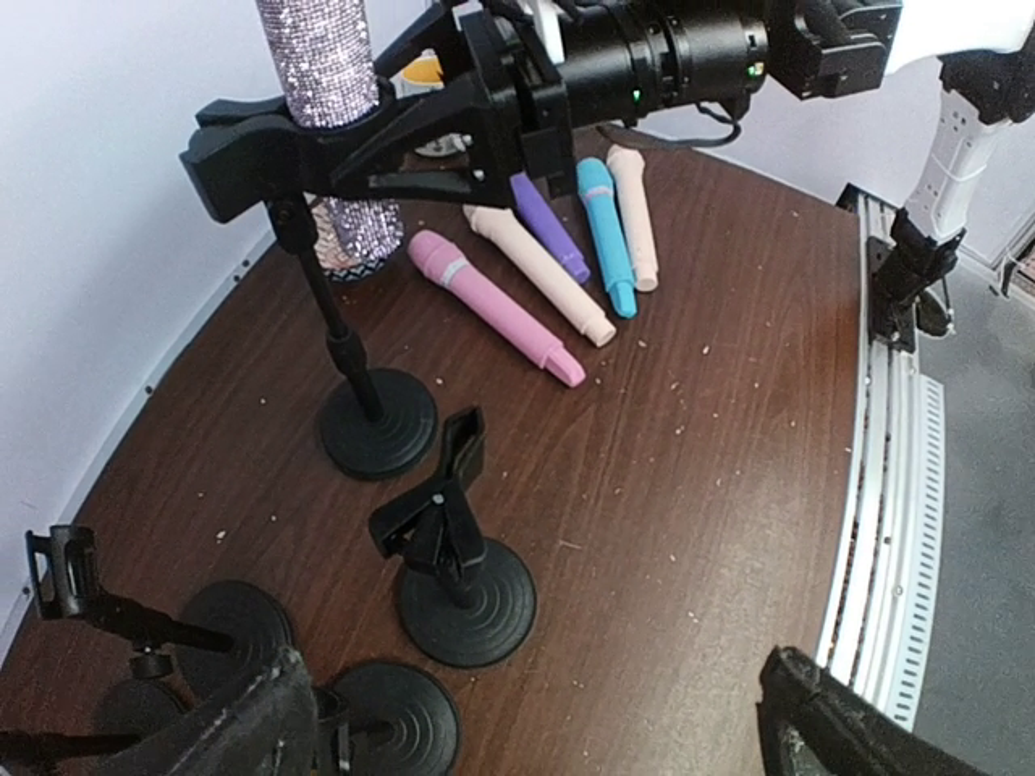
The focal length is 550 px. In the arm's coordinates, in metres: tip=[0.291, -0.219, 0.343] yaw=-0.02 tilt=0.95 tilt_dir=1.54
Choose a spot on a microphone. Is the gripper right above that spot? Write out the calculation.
Microphone: pixel (317, 39)
Where the gripper would land: (527, 691)
Gap right in the image ~ -0.085 m
Gap up in the image ~ 0.200 m
Image right, in the arm's axes = (cos(yaw), sin(yaw)) = (cos(-0.02), sin(-0.02)) = (1.000, -0.020)
Image up, in the arm's axes = (-sin(yaw), cos(yaw)) = (0.020, 1.000)
Move = gap right * image right + gap up * image up = -0.085 * (1.000, -0.020) + 0.200 * (0.020, 1.000) = (-0.081, 0.202) m
New position = tip + move = (0.291, -0.219) + (-0.081, 0.202) = (0.210, -0.017) m
Distance to move = sqrt((-0.081)**2 + 0.202**2) = 0.218 m
Lined up (within 0.02 m)? 0.218 >= 0.02, so no
